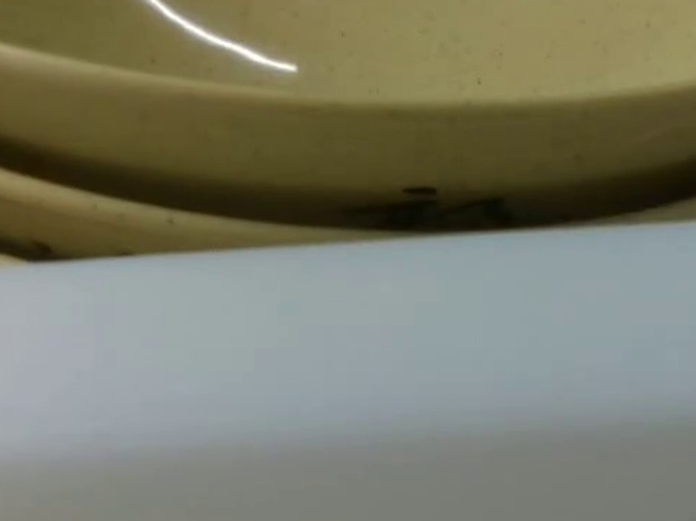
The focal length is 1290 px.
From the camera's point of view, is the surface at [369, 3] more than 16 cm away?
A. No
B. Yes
B
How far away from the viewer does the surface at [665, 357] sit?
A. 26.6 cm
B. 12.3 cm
B
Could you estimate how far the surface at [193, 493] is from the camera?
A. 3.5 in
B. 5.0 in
B
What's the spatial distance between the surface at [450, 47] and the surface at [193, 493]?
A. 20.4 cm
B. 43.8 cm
A
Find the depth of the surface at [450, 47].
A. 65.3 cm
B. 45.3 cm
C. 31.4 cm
C
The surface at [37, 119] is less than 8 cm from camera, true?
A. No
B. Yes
A
